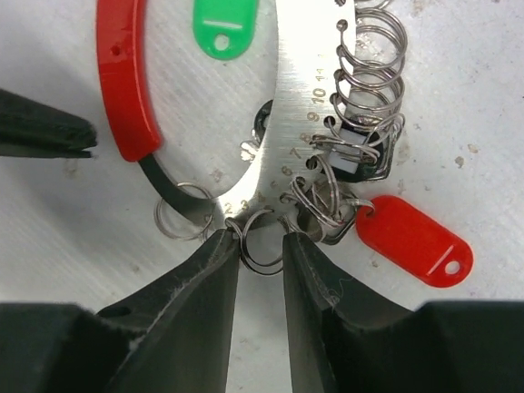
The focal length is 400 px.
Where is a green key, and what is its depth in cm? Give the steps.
Position in the image: (225, 24)
Edge pixels: (194, 10), (254, 16)
Size in pixels = sqrt((254 - 194)^2 + (16 - 10)^2) = 60 px
Physical size ≈ 2.2 cm
Depth = focal length * physical size / size in pixels = 400 * 2.2 / 60 = 14.7 cm
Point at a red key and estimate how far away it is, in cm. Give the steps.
Position in the image: (399, 231)
Edge pixels: (363, 208), (466, 276)
Size in pixels = sqrt((466 - 363)^2 + (276 - 208)^2) = 123 px
Physical size ≈ 4.8 cm
Depth = focal length * physical size / size in pixels = 400 * 4.8 / 123 = 15.6 cm
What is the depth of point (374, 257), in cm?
15.6
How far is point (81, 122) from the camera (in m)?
0.099
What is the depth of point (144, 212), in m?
0.165
